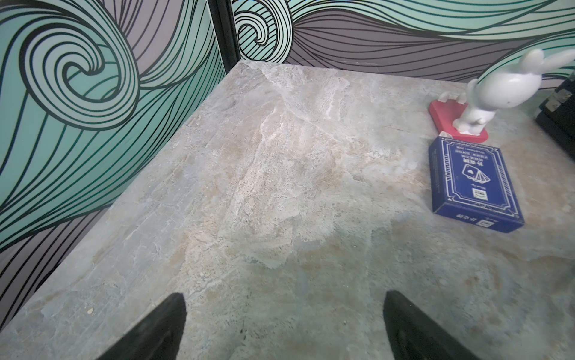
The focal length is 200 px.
How far is the dark-blue card box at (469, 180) in front of your fingers, counting only the gripper's forward direction? Roughly is fine. Approx. 0.11 m
What planar move lines the claw up with the dark-blue card box, no forward motion? Roughly is fine. Right by 0.17 m; up by 0.01 m
0.074 m forward along the gripper axis — would that still leave it short of the white rabbit figurine? Yes
side-to-side offset of the white rabbit figurine from fingertips
Roughly is fine. Right by 0.21 m
In the gripper frame, how far must I translate up or down so I'm aligned with the white rabbit figurine? Roughly is fine. Up by 0.08 m
